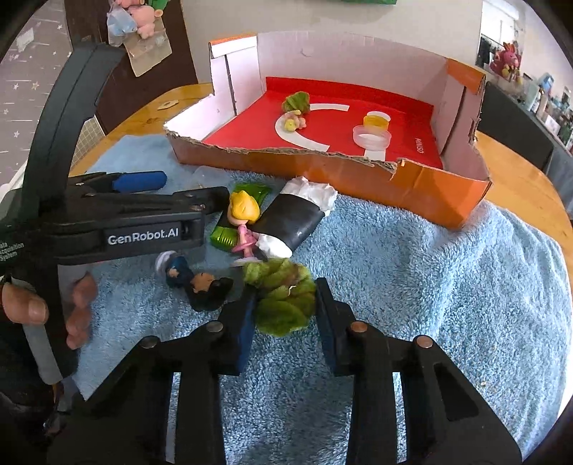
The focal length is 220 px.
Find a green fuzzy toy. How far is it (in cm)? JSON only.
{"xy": [282, 300], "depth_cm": 10.2}
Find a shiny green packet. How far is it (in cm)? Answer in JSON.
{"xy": [224, 234], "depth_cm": 13.9}
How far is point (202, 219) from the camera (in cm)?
10.5
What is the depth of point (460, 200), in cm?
11.1
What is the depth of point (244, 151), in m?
0.139
